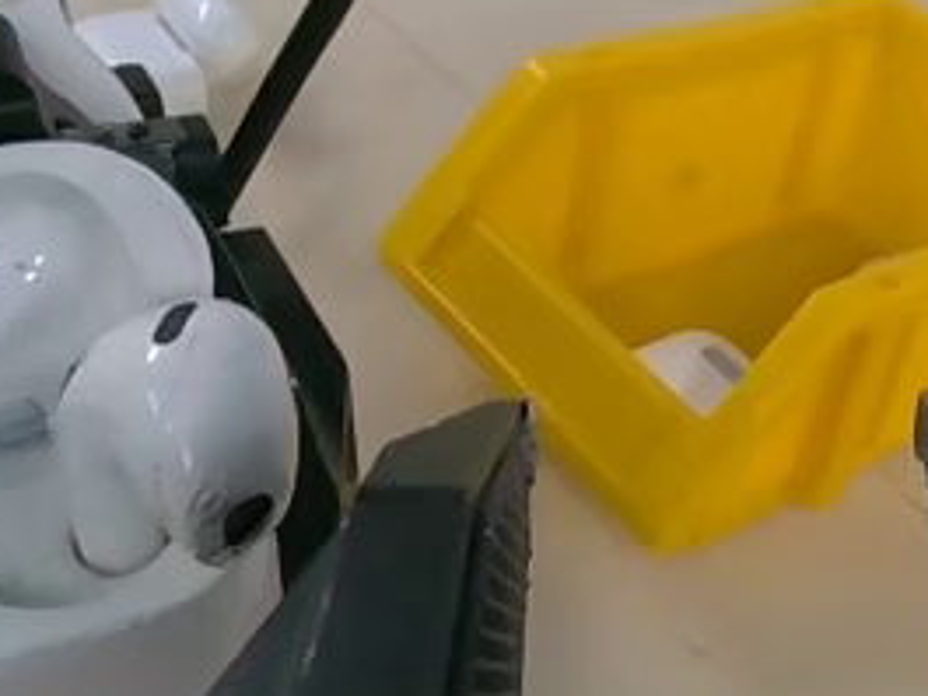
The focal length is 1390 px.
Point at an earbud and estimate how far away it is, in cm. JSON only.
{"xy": [173, 421], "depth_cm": 9.8}
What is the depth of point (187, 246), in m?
0.11
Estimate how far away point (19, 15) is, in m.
0.16
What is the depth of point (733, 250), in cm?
43.3
